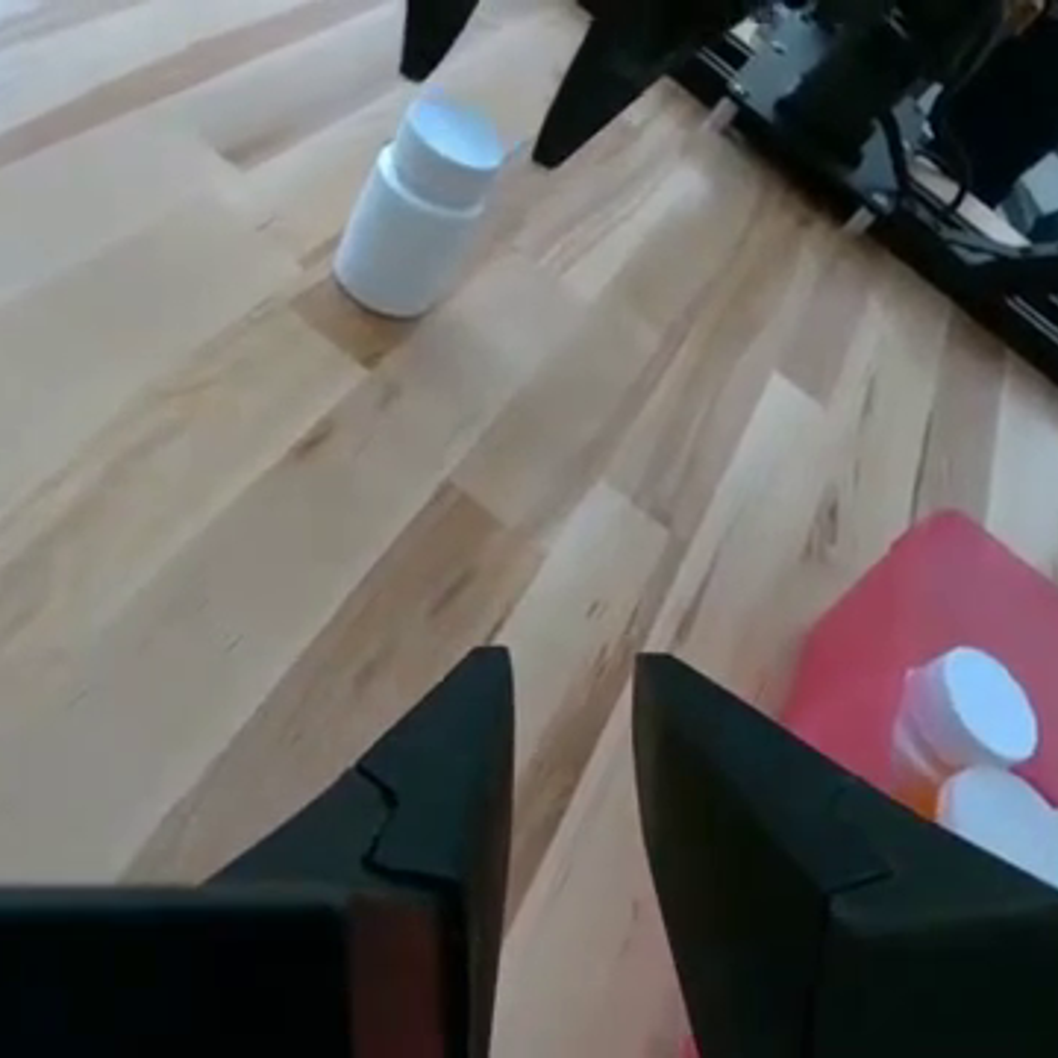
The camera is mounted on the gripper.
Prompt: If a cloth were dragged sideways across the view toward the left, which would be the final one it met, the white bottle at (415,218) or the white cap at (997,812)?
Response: the white bottle

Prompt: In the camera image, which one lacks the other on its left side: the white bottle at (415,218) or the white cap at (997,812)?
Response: the white bottle

